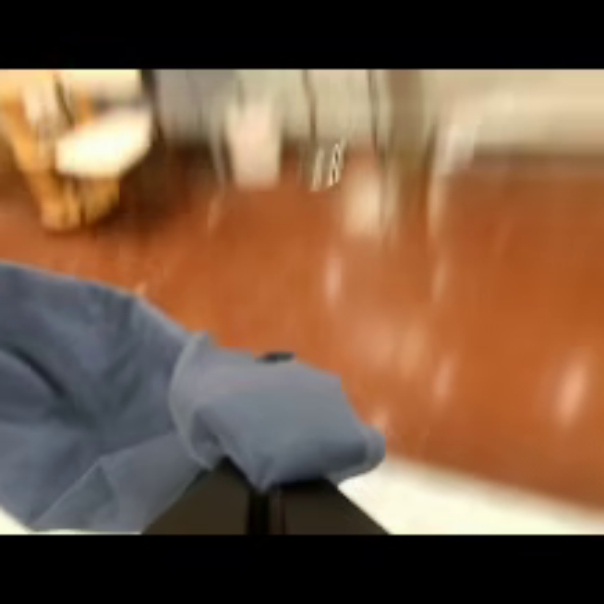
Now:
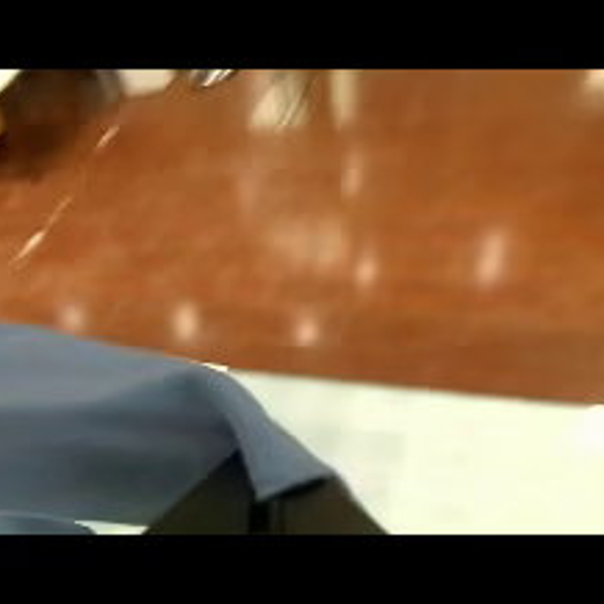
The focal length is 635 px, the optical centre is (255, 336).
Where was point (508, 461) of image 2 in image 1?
out of view
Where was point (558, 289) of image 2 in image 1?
out of view
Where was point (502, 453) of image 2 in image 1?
out of view
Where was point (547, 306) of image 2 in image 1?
out of view
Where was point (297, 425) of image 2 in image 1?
[395, 506]
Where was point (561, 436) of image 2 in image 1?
out of view
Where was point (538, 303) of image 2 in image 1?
out of view
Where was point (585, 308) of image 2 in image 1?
out of view
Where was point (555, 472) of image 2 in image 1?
out of view
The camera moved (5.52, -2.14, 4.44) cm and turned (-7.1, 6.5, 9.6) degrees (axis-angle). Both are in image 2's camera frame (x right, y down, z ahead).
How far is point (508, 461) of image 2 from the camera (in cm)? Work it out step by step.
Match in image 1: out of view, so can't triangulate
Estimated depth ≈ 69.5 cm
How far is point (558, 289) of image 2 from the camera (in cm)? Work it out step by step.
Match in image 1: out of view, so can't triangulate
Estimated depth ≈ 82.3 cm
